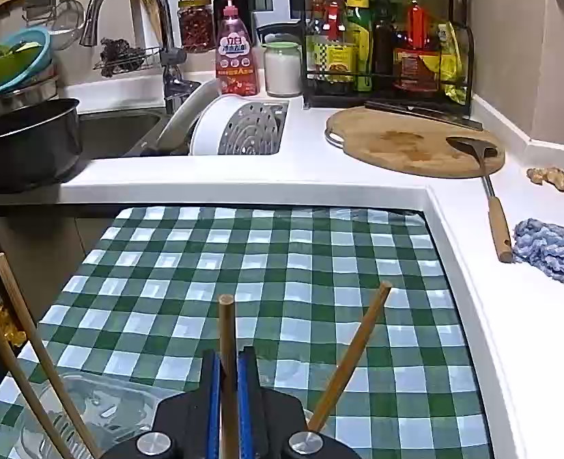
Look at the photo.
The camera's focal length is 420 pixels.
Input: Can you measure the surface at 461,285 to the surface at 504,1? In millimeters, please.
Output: 624 mm
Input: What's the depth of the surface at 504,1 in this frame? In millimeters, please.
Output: 666 mm
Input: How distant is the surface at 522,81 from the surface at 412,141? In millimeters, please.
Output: 259 mm
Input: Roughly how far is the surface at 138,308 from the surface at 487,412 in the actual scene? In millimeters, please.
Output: 386 mm
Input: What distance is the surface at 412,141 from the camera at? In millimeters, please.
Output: 711 mm
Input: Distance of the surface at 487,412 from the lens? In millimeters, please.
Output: 313 mm
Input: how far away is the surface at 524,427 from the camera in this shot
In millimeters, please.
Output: 262 mm
